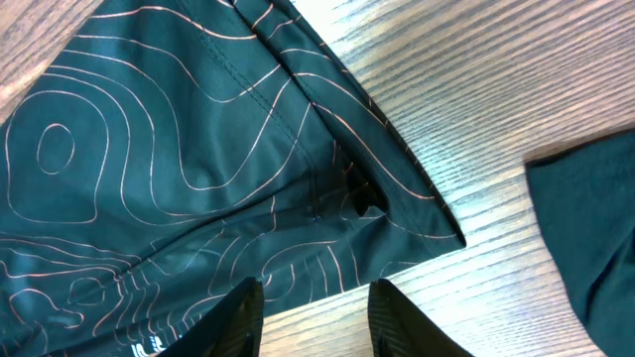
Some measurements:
Of the spot at [562, 330] and the spot at [247, 23], the shallower in depth is the spot at [247, 23].
In camera coordinates, the spot at [350, 229] has a depth of 0.176 m.
In camera coordinates, the spot at [22, 22] has a depth of 0.156 m.
The distance from the camera to the spot at [239, 56] is 0.145 m.
